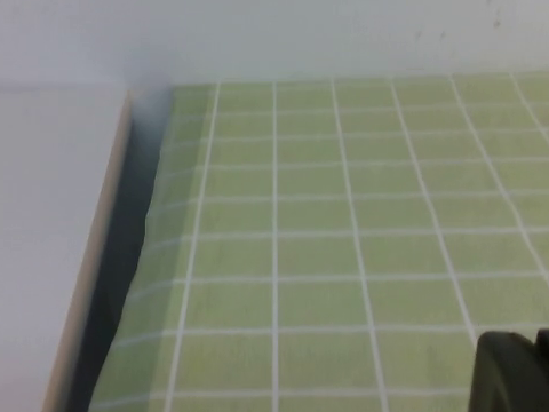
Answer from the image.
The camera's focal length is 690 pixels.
Operator: Judge whether the point at column 20, row 386 lies more than 69 cm away from the camera. Reply YES or NO.
Robot: NO
Operator: Is the point at column 452, row 248 nearer the camera than the point at column 429, row 64, or is it the reverse?
Robot: Of the point at column 452, row 248 and the point at column 429, row 64, the lower depth value goes to the point at column 452, row 248.
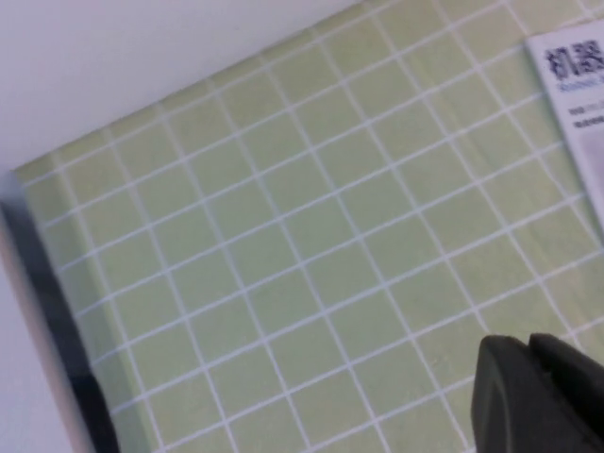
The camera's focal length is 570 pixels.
Operator: Judge whether the point at column 551, row 148 lies more than 20 cm away from the camera. Reply YES or NO.
Robot: YES
Operator: Is the point at column 294, row 394 nearer the camera than the point at column 102, row 103, or is it the reverse?
Robot: Of the point at column 294, row 394 and the point at column 102, row 103, the lower depth value goes to the point at column 294, row 394.
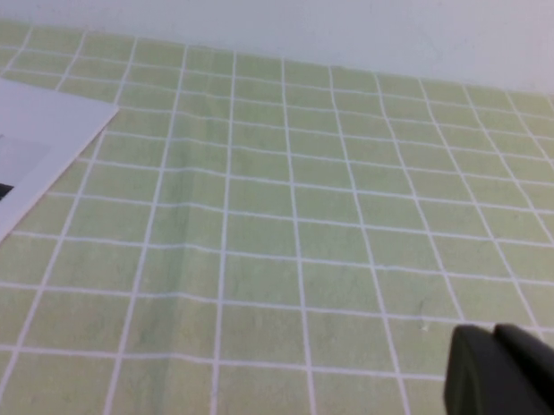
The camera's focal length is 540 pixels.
Operator: Judge whether the point at column 464, row 91 lies more than 37 cm away from the camera. Reply YES or NO.
Robot: YES
Operator: Is the point at column 296, row 238 nearer the camera than the point at column 224, row 59, or is it the reverse?
Robot: Of the point at column 296, row 238 and the point at column 224, row 59, the lower depth value goes to the point at column 296, row 238.
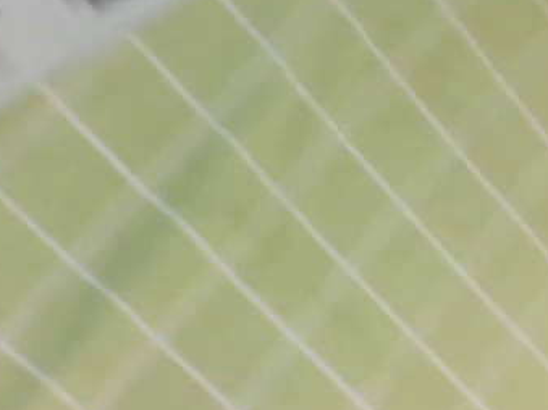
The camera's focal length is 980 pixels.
Operator: Judge whether the point at column 304, row 328 lies more than 97 cm away from the camera. Reply YES or NO.
Robot: NO
